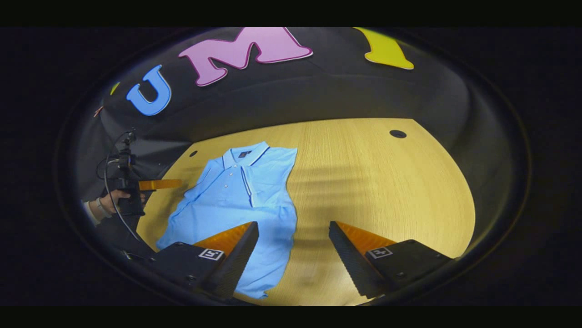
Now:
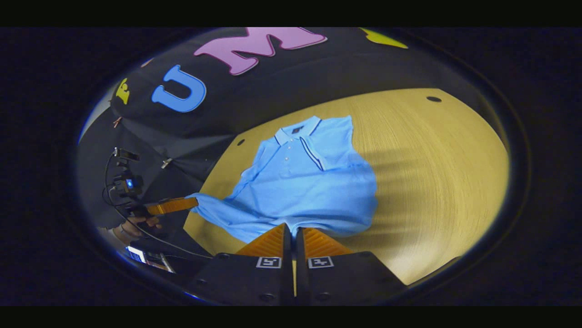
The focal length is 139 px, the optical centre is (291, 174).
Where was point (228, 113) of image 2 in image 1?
[188, 121]
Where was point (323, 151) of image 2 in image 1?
[258, 186]
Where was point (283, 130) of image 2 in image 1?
[232, 151]
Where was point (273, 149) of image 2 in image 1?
[217, 172]
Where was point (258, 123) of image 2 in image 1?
[212, 135]
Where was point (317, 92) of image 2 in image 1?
[273, 113]
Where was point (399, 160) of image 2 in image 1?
[329, 206]
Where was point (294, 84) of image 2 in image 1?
[252, 102]
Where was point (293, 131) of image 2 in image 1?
[240, 154]
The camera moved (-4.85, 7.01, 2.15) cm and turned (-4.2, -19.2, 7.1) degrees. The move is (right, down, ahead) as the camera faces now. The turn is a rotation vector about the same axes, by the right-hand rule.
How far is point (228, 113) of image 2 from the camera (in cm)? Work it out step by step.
Match in image 1: (188, 121)
Lens distortion: too large to triangulate
Depth ≈ 55.3 cm
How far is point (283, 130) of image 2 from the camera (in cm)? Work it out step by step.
Match in image 1: (232, 151)
Lens distortion: too large to triangulate
Depth ≈ 47.8 cm
